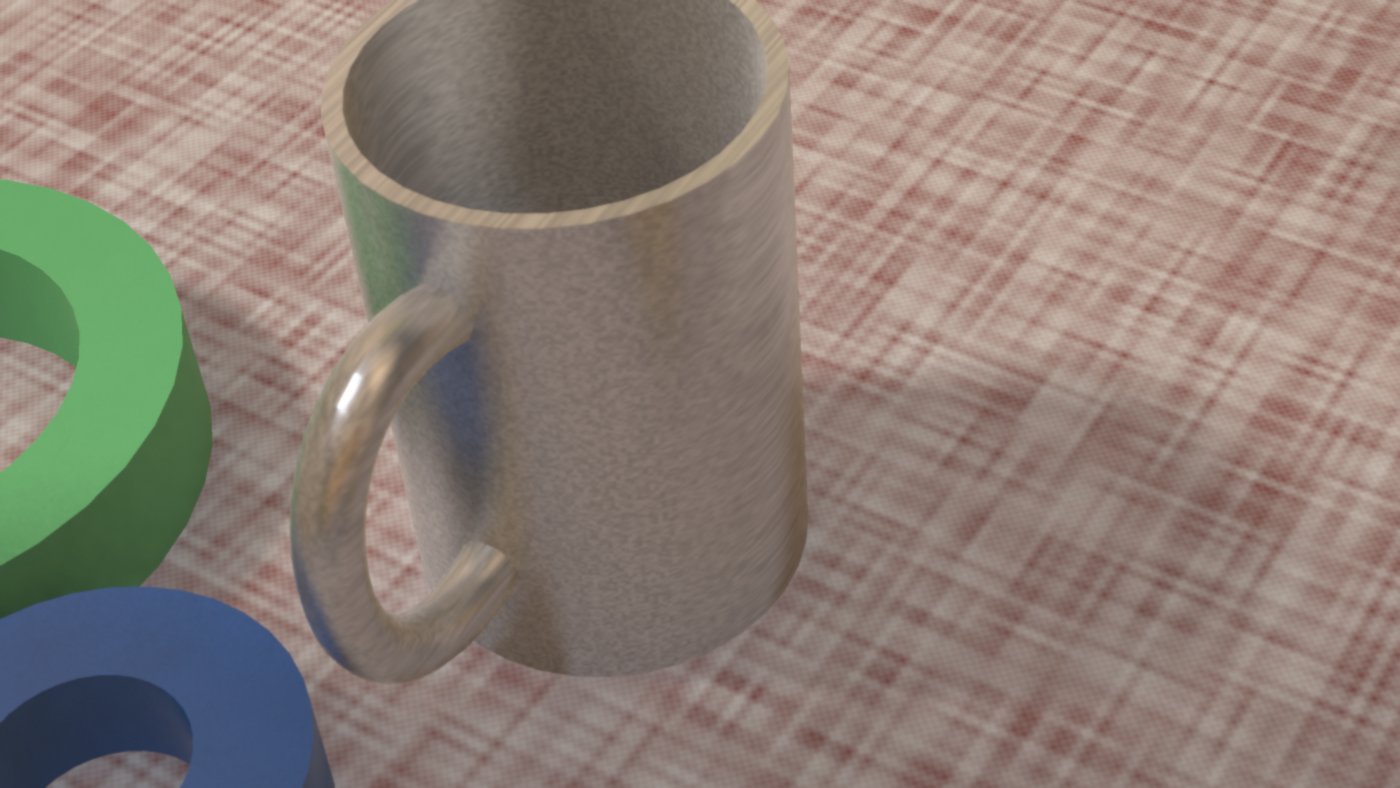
I'd like the distance from the camera to the mug located at (561, 335). In centimeters, please. Answer: 30.1 cm
Please verify whether the lens is less than 24 cm from the spot at pixel (430, 157). Yes or no? Answer: no
How far is the spot at pixel (1162, 415) from me, looking through this camera (centimeters)? Answer: 38.7 cm
